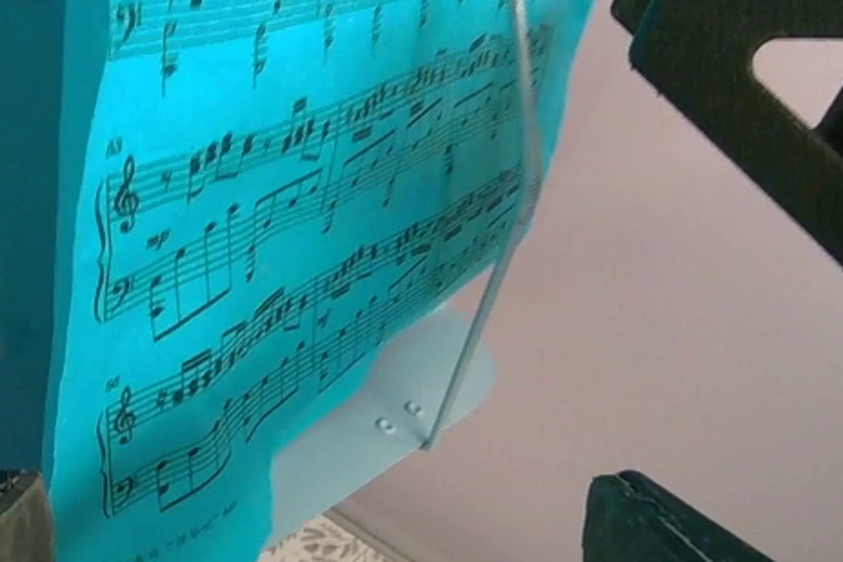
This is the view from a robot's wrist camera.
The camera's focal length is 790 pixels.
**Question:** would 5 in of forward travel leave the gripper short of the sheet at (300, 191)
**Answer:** Nope.

